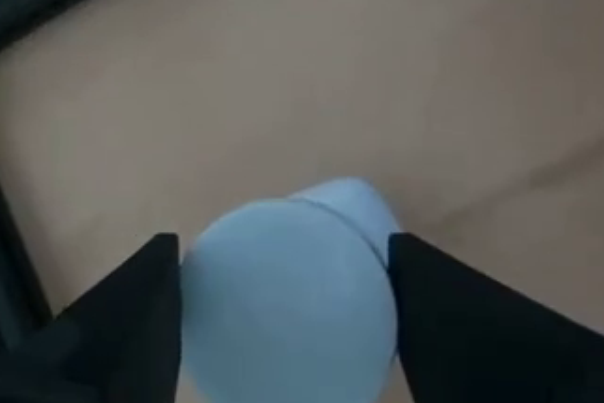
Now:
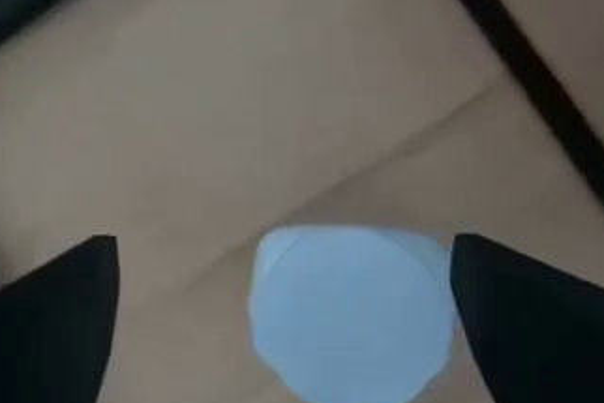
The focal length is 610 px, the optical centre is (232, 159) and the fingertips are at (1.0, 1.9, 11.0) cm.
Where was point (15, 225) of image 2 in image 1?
[66, 217]
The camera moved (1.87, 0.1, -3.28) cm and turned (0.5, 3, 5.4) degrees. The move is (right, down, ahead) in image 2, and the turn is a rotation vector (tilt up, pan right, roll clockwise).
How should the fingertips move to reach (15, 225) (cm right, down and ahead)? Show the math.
Same point in image 1: (66, 217)
Lens distortion: small
Without the rotation = (66, 217) rotated by (-0.5, -3, -5.4) degrees = (38, 240)
Parallax in x = 38 − 15 = 23 px
Pixels from centre = 38 − 232 = -194 px
Depth = (focal length × move right − pixels from centre × move ahead) ÷ parallax = (610 × 1.87 − (-194) × (-3.28)) ÷ 23 = (1140.7 − 636.32) ÷ 23 = 504.38 ÷ 23 = 21.9 cm
Right of the camera = (x − centre x) × depth ÷ focal length = (15 − 232) × 21.9 ÷ 610 = -7.8 cm
Down from the camera = (y − centre y) × depth ÷ focal length = (225 − 159) × 21.9 ÷ 610 = 2.4 cm
Offset = (right, down, depth) − fingertips = (-7.8, 2.4, 21.9) − (1.0, 1.9, 11.0) = (-8.8, 0.5, 10.9) cm
Between the fingers? no
